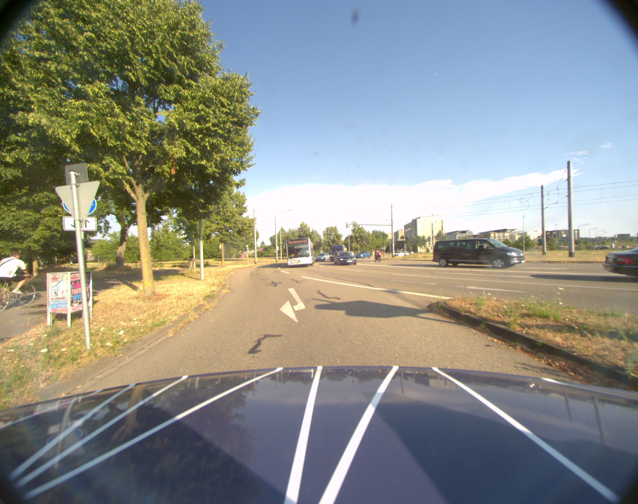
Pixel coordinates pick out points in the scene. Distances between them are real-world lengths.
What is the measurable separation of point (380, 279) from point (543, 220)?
2945 centimetres

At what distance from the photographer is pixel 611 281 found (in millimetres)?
8412

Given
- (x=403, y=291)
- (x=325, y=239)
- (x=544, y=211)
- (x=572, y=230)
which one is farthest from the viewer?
(x=325, y=239)

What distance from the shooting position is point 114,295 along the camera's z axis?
9.44 m

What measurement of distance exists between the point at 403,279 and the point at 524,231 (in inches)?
3195

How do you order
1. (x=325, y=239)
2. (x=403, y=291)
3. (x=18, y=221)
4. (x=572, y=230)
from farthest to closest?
1. (x=325, y=239)
2. (x=572, y=230)
3. (x=18, y=221)
4. (x=403, y=291)

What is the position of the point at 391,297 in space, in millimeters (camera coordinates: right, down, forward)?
(2388, 1444, 7510)

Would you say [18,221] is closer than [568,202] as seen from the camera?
Yes

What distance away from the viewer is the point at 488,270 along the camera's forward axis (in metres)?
13.0

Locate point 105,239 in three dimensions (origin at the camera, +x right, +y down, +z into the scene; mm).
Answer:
(-55276, -3847, 57674)

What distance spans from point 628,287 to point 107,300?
18.4m

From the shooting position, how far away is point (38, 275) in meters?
14.8

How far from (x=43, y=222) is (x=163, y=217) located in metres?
11.8

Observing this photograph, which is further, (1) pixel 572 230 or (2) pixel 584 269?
(1) pixel 572 230

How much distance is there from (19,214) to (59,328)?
1460 cm

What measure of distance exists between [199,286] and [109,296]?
133 inches

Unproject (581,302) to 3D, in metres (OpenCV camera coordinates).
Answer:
(6.96, 1.27, 5.98)

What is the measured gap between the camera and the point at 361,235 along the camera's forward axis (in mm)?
66410

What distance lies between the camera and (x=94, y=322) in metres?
5.81

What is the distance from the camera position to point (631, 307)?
17.8 ft

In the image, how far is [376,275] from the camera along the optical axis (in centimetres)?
1363

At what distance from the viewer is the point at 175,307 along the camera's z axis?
7.11 meters

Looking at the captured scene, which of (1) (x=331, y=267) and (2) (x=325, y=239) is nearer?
(1) (x=331, y=267)
